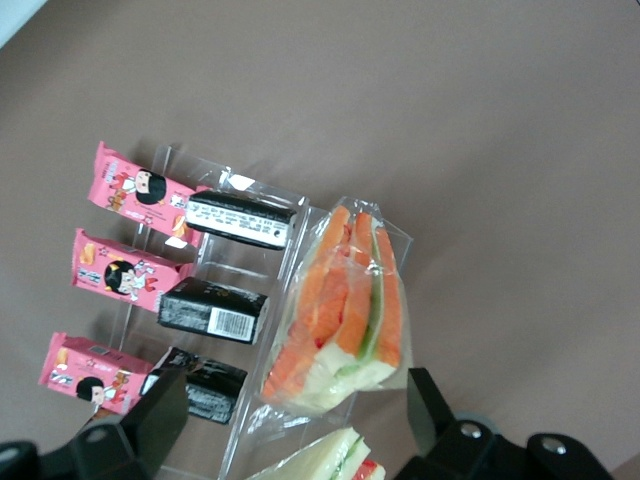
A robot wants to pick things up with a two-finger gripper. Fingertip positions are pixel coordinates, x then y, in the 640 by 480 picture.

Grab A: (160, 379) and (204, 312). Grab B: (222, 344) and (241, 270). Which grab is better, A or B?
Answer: B

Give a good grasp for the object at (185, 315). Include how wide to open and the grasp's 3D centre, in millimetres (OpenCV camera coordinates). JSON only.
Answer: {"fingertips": [[212, 349], [219, 258]], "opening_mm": 77, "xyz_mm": [-89, 52, 313]}

